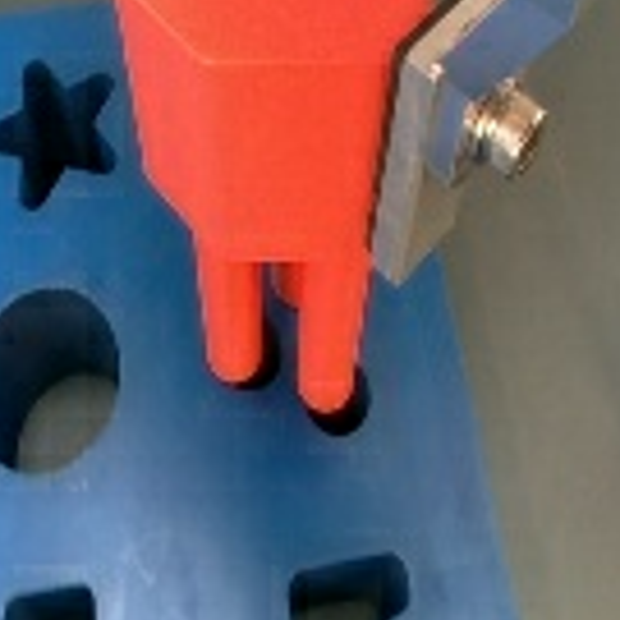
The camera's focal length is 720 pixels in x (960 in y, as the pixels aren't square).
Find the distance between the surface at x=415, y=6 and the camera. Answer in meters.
Roughly 0.127 meters from the viewpoint.
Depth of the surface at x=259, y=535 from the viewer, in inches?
Close to 7.5 inches.
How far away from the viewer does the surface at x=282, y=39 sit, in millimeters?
Approximately 124 millimeters.
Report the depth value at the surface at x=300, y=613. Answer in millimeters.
Roughly 230 millimeters.
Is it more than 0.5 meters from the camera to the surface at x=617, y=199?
no
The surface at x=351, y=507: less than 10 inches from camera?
yes
